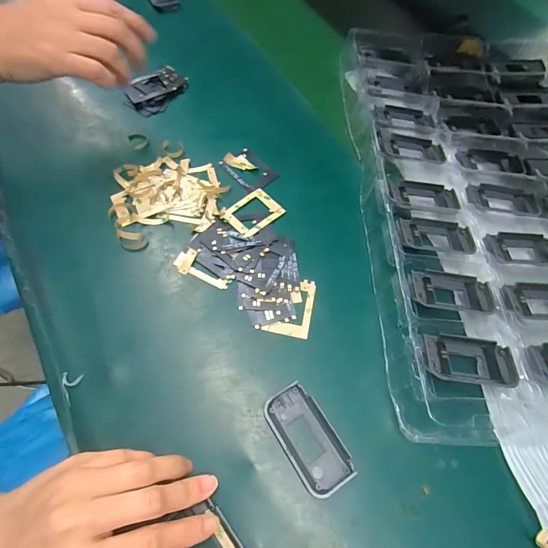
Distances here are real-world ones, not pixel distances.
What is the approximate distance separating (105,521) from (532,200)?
18.91 inches

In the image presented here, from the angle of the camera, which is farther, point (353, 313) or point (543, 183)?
point (543, 183)

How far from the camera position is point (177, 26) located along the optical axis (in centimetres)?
50.5

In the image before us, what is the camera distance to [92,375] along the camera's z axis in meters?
0.28

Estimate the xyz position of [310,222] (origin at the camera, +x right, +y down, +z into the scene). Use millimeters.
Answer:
(37, -52, 372)

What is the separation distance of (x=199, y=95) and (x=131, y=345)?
1.032 ft

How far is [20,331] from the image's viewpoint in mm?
1043

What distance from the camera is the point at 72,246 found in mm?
339

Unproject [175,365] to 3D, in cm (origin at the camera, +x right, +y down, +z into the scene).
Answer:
(-7.8, 7.3, 29.1)

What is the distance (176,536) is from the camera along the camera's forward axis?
22.2 cm

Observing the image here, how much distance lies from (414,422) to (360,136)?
312mm

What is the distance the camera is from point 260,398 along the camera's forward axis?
0.940 ft

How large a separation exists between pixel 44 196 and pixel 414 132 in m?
0.41

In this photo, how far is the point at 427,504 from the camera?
0.26m

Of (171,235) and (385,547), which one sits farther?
(171,235)

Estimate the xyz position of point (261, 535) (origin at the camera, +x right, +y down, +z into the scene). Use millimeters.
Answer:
(-9, 177, 248)

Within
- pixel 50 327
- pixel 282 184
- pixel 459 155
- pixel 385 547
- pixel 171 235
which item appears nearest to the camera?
pixel 385 547

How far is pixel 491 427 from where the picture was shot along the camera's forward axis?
276mm

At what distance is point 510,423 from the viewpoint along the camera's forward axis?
28.4 centimetres

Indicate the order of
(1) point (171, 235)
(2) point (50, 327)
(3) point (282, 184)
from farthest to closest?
1. (3) point (282, 184)
2. (1) point (171, 235)
3. (2) point (50, 327)

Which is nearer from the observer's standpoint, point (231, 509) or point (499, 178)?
point (231, 509)

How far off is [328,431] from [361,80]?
0.43 m

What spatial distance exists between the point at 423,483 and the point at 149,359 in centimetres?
22.6
